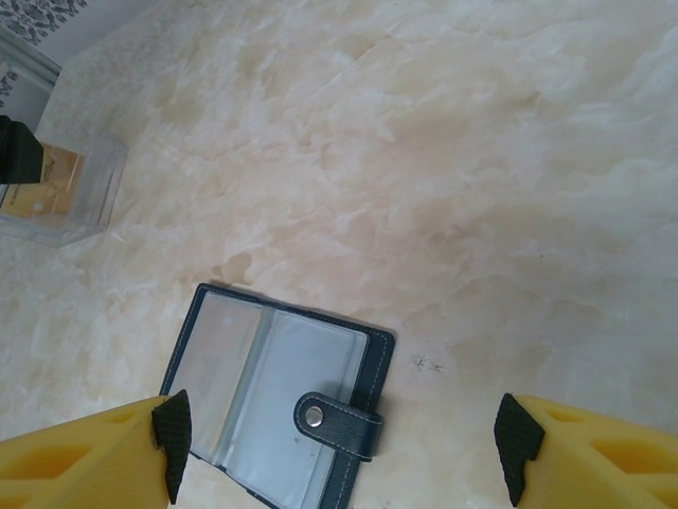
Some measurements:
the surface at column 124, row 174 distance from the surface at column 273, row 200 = 23.6 cm
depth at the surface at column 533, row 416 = 7.8 cm
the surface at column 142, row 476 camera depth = 7.7 cm
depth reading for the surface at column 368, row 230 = 25.3 cm
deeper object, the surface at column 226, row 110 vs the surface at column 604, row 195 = The surface at column 226, row 110
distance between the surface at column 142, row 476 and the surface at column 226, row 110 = 36.2 cm
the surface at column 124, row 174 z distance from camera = 44.7 cm
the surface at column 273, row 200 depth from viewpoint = 30.7 cm
